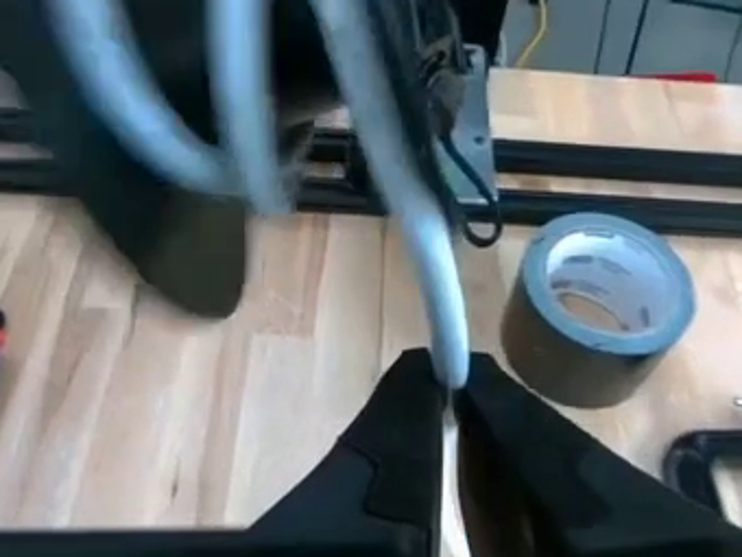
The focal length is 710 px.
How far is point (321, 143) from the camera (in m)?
0.567
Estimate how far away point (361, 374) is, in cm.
46.5
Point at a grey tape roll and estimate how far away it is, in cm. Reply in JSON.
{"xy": [603, 309], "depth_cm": 49.4}
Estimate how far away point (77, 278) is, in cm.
49.7
